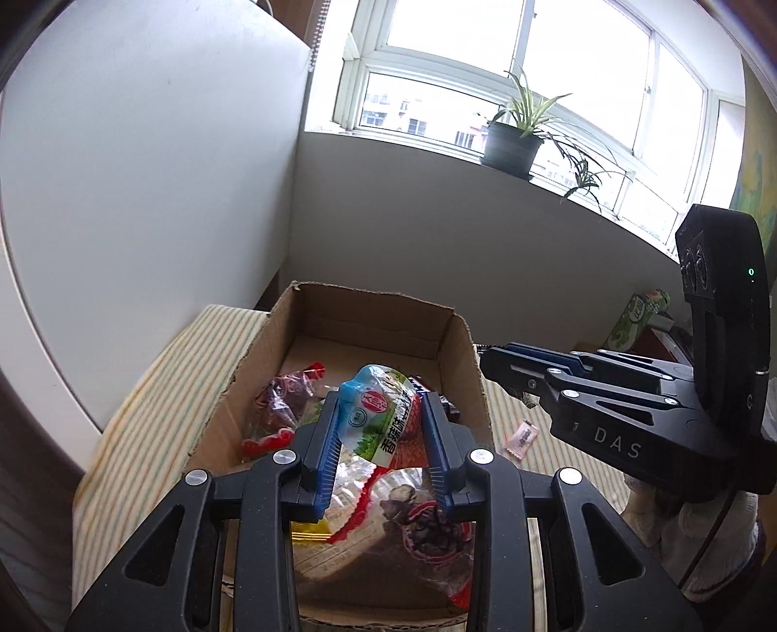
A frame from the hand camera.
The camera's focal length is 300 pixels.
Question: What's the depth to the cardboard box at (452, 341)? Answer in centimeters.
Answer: ~28 centimeters

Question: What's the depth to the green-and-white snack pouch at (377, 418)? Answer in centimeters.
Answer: ~10 centimeters

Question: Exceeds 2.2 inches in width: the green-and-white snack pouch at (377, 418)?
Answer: no

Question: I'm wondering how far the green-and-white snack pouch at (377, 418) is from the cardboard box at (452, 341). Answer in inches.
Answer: ~8 inches

